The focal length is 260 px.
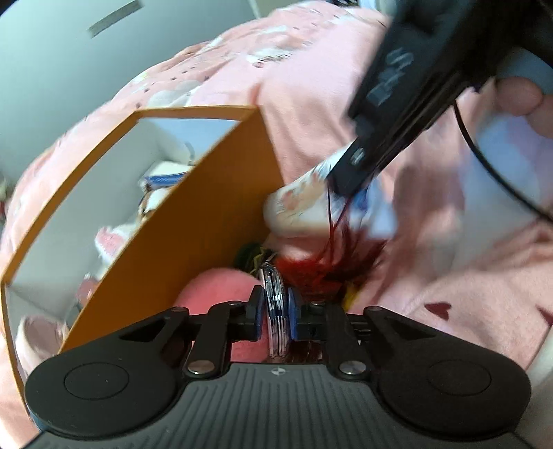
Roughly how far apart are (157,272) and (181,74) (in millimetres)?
611

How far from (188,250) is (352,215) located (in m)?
0.124

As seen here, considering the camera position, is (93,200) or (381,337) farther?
(93,200)

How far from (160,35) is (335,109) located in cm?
195.6

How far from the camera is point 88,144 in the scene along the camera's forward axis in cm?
42.1

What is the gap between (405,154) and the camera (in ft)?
0.592

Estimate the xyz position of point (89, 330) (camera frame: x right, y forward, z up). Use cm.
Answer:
(-12.5, 12.9, -6.7)

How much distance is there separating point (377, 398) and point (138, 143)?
0.386 meters

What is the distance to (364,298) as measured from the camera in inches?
7.24

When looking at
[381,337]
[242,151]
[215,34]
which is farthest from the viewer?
[215,34]

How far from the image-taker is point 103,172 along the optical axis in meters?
0.286

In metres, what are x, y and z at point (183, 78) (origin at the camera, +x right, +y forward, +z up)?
(-0.243, 0.551, 0.394)

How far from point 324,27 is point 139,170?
0.581 meters

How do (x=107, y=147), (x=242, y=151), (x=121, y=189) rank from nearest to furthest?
(x=242, y=151), (x=107, y=147), (x=121, y=189)

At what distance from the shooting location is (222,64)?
598 millimetres

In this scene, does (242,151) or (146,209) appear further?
(146,209)

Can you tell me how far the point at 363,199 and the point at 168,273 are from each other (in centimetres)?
14.8

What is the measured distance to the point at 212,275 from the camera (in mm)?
186

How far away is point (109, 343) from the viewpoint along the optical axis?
0.061 metres

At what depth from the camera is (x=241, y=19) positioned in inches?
60.43

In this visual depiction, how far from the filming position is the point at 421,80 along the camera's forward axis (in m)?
0.067

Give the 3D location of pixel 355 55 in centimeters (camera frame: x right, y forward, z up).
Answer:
(8.2, 21.7, 18.4)

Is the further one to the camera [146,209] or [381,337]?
[146,209]
